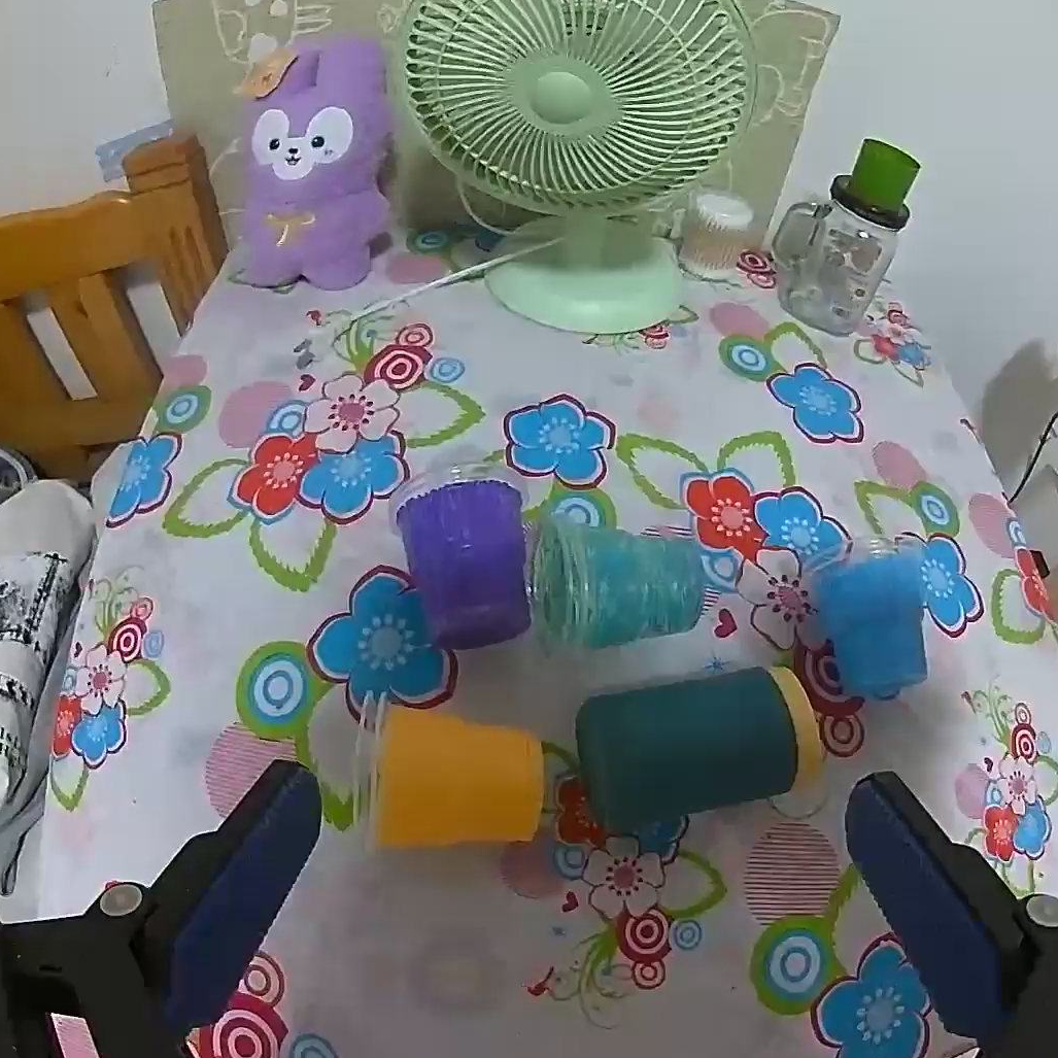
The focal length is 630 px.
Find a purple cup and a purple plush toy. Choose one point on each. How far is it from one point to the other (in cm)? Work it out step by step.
Purple cup: pixel (461, 529), depth ≈ 30.8 cm
Purple plush toy: pixel (317, 114), depth ≈ 36.6 cm
Gap in the image plane ≈ 37.3 cm
Depth gap = 36.6 - 30.8 = 5.8 cm
Total distance = sqrt(gap in the image plane^2 + depth gap^2) = sqrt(37.3^2 + 5.8^2) = 37.7 cm
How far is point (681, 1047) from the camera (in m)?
0.250
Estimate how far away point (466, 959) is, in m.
0.263
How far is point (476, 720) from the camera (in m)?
0.324
